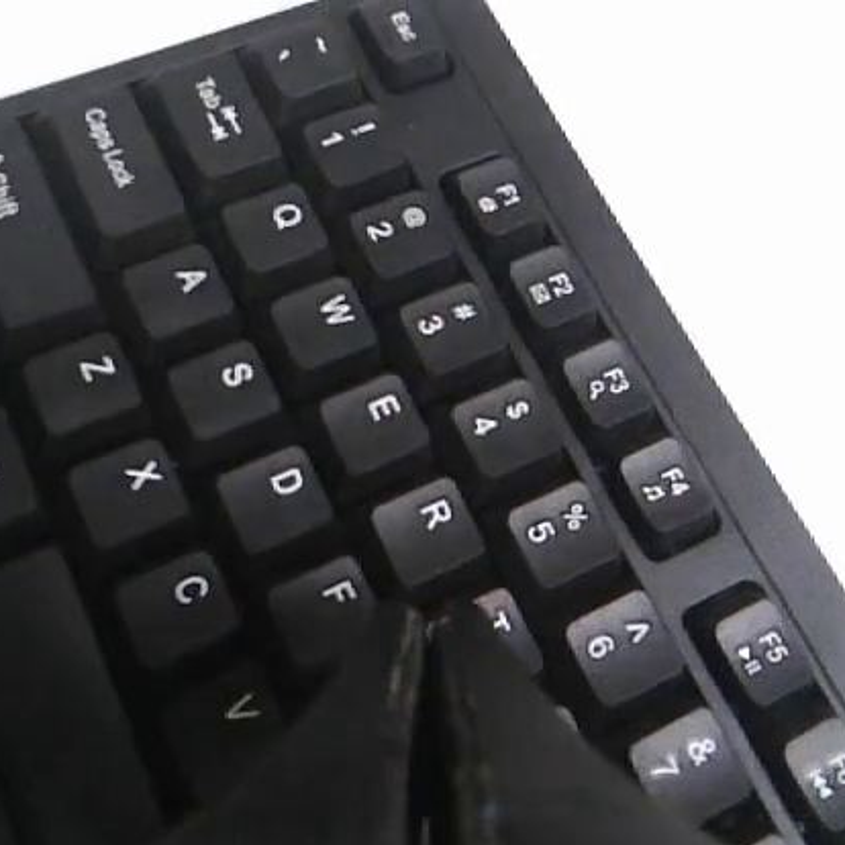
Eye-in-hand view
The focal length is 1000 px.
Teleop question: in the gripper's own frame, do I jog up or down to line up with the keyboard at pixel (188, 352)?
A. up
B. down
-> A
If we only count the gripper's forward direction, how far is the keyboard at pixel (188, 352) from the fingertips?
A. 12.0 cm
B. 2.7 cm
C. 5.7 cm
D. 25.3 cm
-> C
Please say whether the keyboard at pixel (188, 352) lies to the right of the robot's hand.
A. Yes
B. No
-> B
